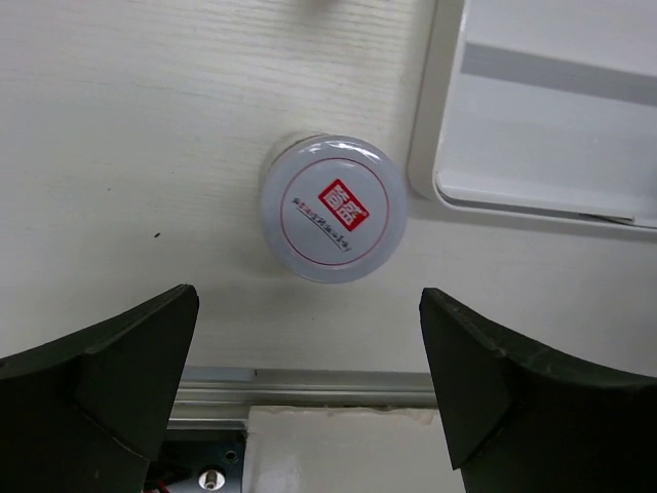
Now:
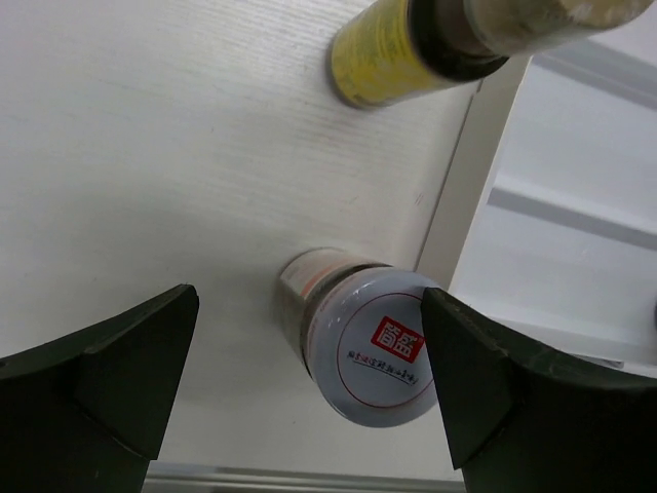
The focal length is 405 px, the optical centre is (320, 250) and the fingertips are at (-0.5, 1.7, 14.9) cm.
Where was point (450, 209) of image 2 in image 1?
[431, 80]
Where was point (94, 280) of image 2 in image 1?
[107, 190]
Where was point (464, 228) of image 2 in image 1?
[442, 97]
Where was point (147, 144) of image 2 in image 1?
[136, 50]
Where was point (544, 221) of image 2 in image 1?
[532, 87]
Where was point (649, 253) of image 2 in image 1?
[647, 111]
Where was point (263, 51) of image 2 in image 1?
out of view
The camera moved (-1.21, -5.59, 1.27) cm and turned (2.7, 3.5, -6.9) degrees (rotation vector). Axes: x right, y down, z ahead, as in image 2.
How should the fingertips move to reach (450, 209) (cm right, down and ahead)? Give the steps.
Same point in image 1: (431, 80)
Lens distortion: small
With the camera's turn undone = (431, 80) rotated by (-2.7, -3.5, 6.9) degrees = (421, 117)
Disparity in y = 117 − 209 = -92 px
Pixels from centre = 117 − 250 = -133 px
Depth = (focal length × move down − pixels from centre × move ahead) / disparity = (405 × (-5.59) − (-133) × 1.27) / (-92) = (-2263.95 − (-168.91)) / (-92) = -2095.04 / (-92) = 22.8 cm
Right of the camera = (x − centre x) × depth / focal length = (450 − 320) × 22.8 / 405 = 7.3 cm
Down from the camera = (y − centre y) × depth / focal length = (209 − 250) × 22.8 / 405 = -2.3 cm
From the fingertips = (right, down, depth) − fingertips = (7.3, -2.3, 22.8) − (-0.5, 1.7, 14.9) = (7.8, -4.0, 7.9) cm
Would the fingertips close on that exact spot? no
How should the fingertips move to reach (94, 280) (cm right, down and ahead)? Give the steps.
Same point in image 1: (107, 190)
Lens distortion: small
With the camera's turn undone = (107, 190) rotated by (-2.7, -3.5, 6.9) degrees = (84, 180)
Disparity in y = 180 − 280 = -100 px
Pixels from centre = 180 − 250 = -70 px
Depth = (focal length × move down − pixels from centre × move ahead) / disparity = (405 × (-5.59) − (-70) × 1.27) / (-100) = (-2263.95 − (-88.9)) / (-100) = -2175.05 / (-100) = 21.8 cm
Right of the camera = (x − centre x) × depth / focal length = (94 − 320) × 21.8 / 405 = -12.2 cm
Down from the camera = (y − centre y) × depth / focal length = (280 − 250) × 21.8 / 405 = 1.6 cm
From the fingertips = (right, down, depth) − fingertips = (-12.2, 1.6, 21.8) − (-0.5, 1.7, 14.9) = (-11.7, -0.1, 6.9) cm
Would the fingertips close on that exact spot? no
